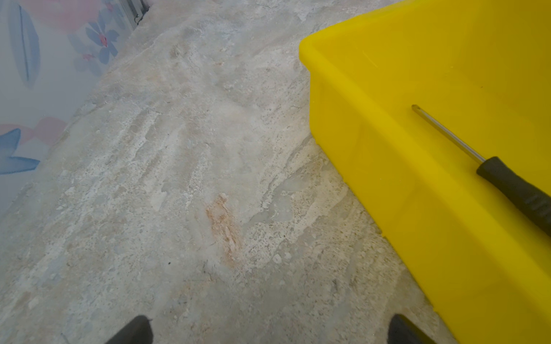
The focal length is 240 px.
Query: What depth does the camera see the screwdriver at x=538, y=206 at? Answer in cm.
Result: 15.6 centimeters
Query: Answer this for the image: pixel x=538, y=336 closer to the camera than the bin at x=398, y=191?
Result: Yes
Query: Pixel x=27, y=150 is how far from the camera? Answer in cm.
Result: 29.0 centimeters
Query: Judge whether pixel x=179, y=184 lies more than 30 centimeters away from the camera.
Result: No
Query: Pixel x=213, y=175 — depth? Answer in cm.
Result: 21.4 centimeters
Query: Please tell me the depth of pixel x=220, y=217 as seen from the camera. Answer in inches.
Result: 7.5 inches
